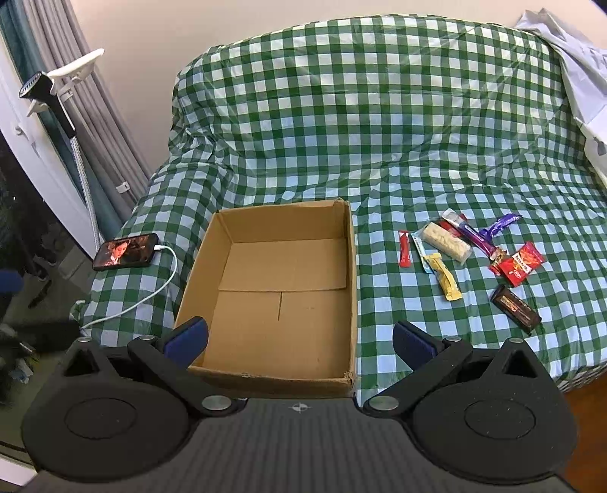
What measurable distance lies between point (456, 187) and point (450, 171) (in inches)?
2.43

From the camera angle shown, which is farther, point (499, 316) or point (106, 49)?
point (106, 49)

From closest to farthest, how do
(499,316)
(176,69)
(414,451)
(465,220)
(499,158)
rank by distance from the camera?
(414,451), (499,316), (465,220), (499,158), (176,69)

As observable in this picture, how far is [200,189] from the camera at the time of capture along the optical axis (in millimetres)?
676

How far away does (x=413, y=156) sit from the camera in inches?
28.44

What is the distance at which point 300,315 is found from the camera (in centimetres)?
51.1

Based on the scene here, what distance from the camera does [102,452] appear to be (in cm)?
3.3

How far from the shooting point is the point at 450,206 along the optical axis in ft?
2.082

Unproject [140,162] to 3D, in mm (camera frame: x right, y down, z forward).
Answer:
(-685, -394, 1036)

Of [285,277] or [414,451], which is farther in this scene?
[285,277]

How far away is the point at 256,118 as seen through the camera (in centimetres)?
72.7

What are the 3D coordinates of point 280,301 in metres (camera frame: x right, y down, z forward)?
(-0.038, 0.091, 0.538)

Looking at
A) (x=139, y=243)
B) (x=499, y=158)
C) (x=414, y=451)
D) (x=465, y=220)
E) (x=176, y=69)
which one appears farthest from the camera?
(x=176, y=69)

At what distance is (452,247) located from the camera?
537 mm

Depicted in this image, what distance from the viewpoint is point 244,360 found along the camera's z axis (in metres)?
0.469

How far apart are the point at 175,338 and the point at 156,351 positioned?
0.023 m

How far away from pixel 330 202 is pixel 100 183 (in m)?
0.825

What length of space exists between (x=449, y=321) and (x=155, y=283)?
0.548 m

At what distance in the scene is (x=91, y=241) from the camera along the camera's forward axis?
103.2 centimetres

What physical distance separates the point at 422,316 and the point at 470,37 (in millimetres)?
749

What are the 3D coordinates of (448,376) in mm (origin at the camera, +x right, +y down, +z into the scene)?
(43, 35, 68)

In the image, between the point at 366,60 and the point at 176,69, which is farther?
the point at 176,69

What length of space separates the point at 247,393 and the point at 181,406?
41.5 cm
